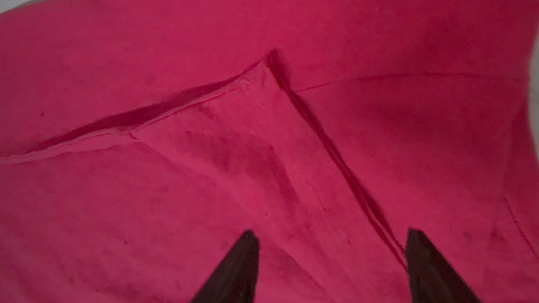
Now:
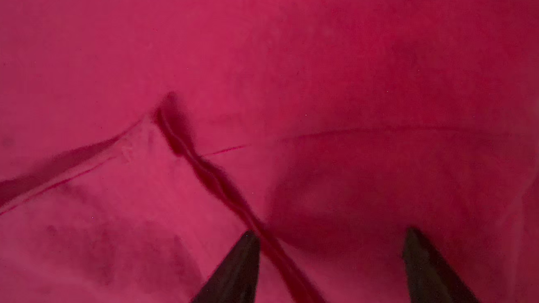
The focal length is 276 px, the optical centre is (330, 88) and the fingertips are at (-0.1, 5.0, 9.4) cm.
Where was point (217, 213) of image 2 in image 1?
[302, 131]
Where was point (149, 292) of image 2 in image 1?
[253, 178]
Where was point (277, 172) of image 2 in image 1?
[348, 106]
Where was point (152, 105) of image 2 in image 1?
[261, 57]
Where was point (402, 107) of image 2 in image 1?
[435, 60]
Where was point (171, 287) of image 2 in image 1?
[267, 177]
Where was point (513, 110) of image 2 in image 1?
[507, 64]
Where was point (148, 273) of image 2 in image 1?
[252, 166]
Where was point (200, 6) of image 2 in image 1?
out of view
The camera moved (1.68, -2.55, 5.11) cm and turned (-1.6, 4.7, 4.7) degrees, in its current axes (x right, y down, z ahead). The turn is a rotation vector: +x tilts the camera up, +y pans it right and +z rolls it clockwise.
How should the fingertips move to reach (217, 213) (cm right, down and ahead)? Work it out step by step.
Match in image 1: (302, 131)
Lens distortion: small
Without the rotation = (302, 131) rotated by (1.6, -4.7, -4.7) degrees = (282, 127)
Disparity in y = 127 - 213 = -86 px
Pixels from centre = 127 - 88 = 39 px
Depth = (focal length · move down - pixels from centre · move ahead) / disparity = (276 · (-2.55) - 39 · 5.11) / (-86) = (-703.8 - 199.29) / (-86) = -903.09 / (-86) = 10.5 cm
Right of the camera ≈ -4.3 cm
Down from the camera ≈ 4.4 cm
Offset = (right, down, depth) - fingertips = (-4.3, 4.4, 10.5) - (-0.1, 5.0, 9.4) = (-4.2, -0.6, 1.1) cm
Between the fingers? maybe
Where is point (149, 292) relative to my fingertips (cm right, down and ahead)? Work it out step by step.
Match in image 1: (253, 178)
Lens distortion: small
Without the rotation = (253, 178) rotated by (1.6, -4.7, -4.7) degrees = (236, 179)
Disparity in y = 179 - 292 = -113 px
Pixels from centre = 179 - 88 = 91 px
Depth = (focal length · move down - pixels from centre · move ahead) / disparity = (276 · (-2.55) - 91 · 5.11) / (-113) = (-703.8 - 465.01) / (-113) = -1168.81 / (-113) = 10.3 cm
Right of the camera ≈ -6.7 cm
Down from the camera ≈ 7.1 cm
Offset = (right, down, depth) - fingertips = (-6.7, 7.1, 10.3) - (-0.1, 5.0, 9.4) = (-6.6, 2.1, 0.9) cm
Between the fingers? no
